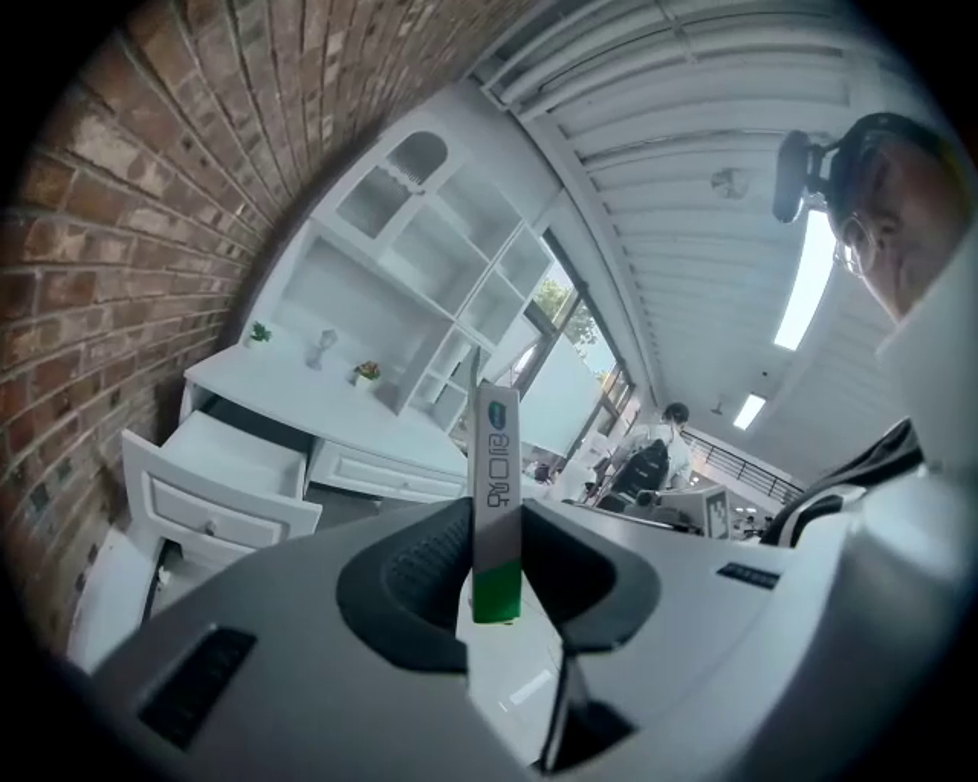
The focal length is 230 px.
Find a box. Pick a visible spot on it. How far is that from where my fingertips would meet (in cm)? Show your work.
Where the fingertips would meet: at (507, 494), depth ≈ 11.0 cm
Box: at (492, 486), depth ≈ 10.1 cm
Ahead = object depth - fingertip depth = 10.1 - 11.0 = -0.9 cm
Right of the fingertips ≈ -0.8 cm
Down from the fingertips ≈ -0.9 cm
Total distance = √(ahead² + right² + down²) = √((-0.9)² + (-0.8)² + (-0.9)²) = 1.5 cm
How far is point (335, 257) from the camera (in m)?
0.851
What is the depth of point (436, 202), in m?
0.970
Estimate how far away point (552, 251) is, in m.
1.921
